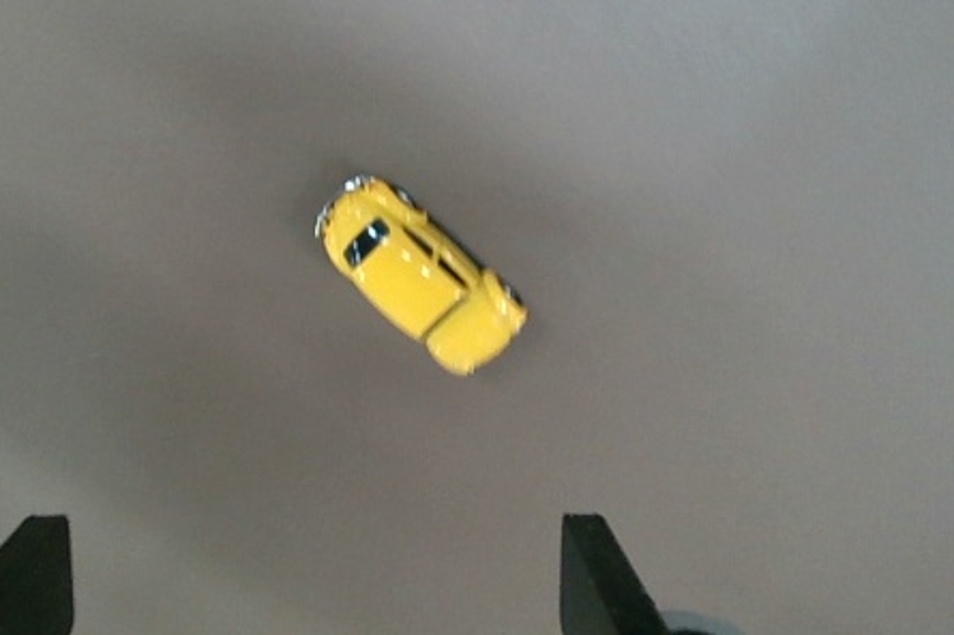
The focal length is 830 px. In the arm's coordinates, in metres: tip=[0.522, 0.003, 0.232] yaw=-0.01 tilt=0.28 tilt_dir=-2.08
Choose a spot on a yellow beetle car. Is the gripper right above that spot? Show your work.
Yellow beetle car: at (380, 239)
Spot straight below the gripper: (417, 180)
Offset right in the picture ≈ -0.014 m
Offset up in the picture ≈ -0.018 m
Picture right, in the arm's axes = (cos(yaw), sin(yaw)) = (cos(-0.01), sin(-0.01)) = (1.000, -0.010)
Picture up, in the arm's axes = (-sin(yaw), cos(yaw)) = (0.010, 1.000)
Move = offset right × picture right + offset up × picture up = -0.014 × (1.000, -0.010) + (-0.018) × (0.010, 1.000) = (-0.014, -0.018) m
New position = tip + move = (0.522, 0.003) + (-0.014, -0.018) = (0.508, -0.015) m
Distance to move = √((-0.014)² + (-0.018)²) = 0.023 m
Lined up (within 0.02 m)? 0.023 ≥ 0.02, so no
